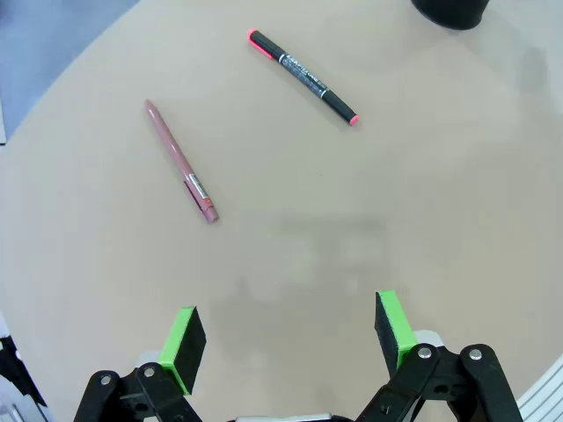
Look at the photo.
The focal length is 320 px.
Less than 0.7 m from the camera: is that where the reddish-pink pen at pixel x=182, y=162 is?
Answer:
Yes.
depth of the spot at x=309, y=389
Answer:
Estimated at 23.8 cm.
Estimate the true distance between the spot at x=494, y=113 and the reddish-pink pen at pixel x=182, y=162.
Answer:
That's roughly 28.7 cm.
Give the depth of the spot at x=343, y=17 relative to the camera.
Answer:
Roughly 26.6 cm from the viewpoint.
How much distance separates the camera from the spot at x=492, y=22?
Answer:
It's 24.0 cm away.
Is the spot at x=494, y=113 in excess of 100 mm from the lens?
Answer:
Yes.
